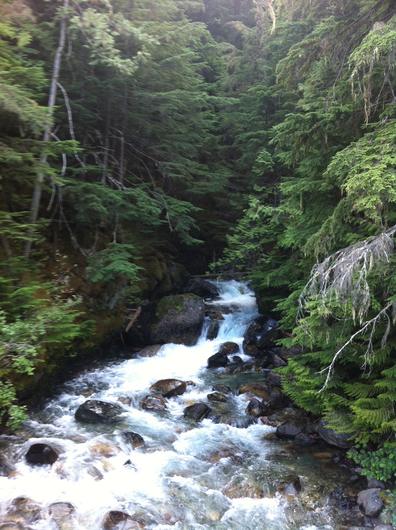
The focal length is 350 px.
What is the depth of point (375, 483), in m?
5.668
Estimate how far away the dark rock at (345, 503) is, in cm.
555.1
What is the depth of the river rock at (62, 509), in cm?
528.9
